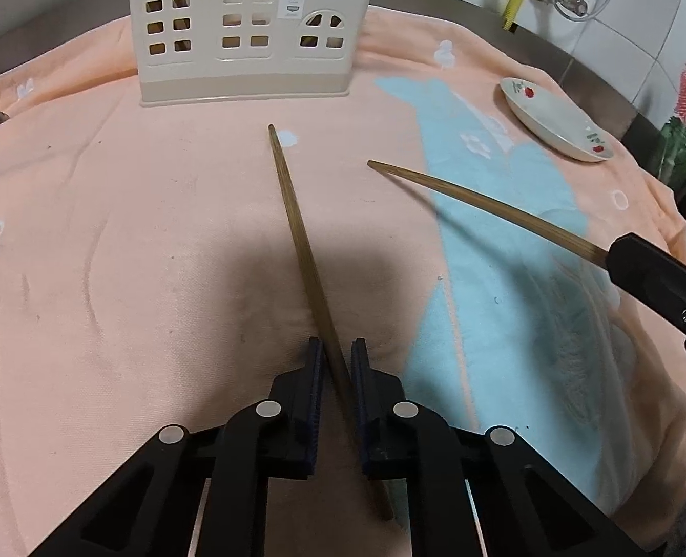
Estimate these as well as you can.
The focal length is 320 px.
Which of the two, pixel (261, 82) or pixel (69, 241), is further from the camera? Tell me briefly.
Pixel (261, 82) is the farther one.
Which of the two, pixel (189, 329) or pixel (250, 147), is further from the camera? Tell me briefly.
Pixel (250, 147) is the farther one.
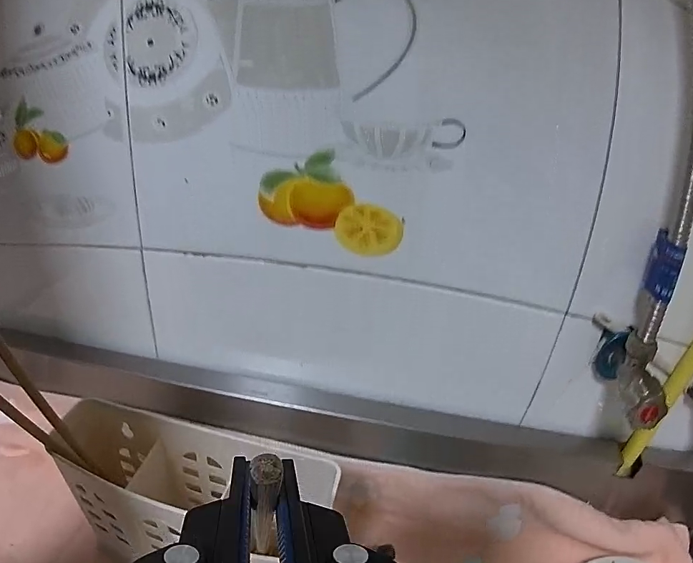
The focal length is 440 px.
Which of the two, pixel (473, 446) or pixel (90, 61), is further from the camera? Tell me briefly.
Pixel (473, 446) is the farther one.
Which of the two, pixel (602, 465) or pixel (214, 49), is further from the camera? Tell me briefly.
Pixel (602, 465) is the farther one.
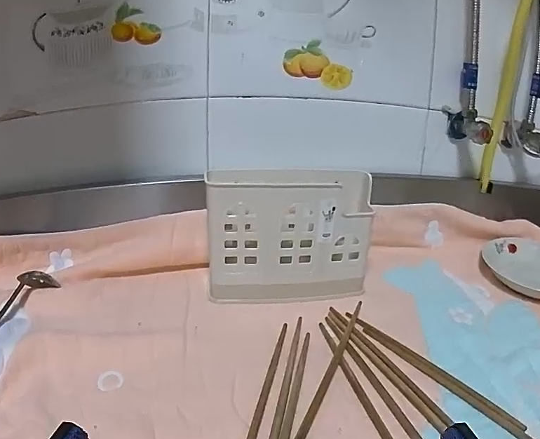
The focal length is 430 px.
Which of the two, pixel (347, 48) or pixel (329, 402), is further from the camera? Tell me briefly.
Pixel (347, 48) is the farther one.
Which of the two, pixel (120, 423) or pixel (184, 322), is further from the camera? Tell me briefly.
Pixel (184, 322) is the farther one.
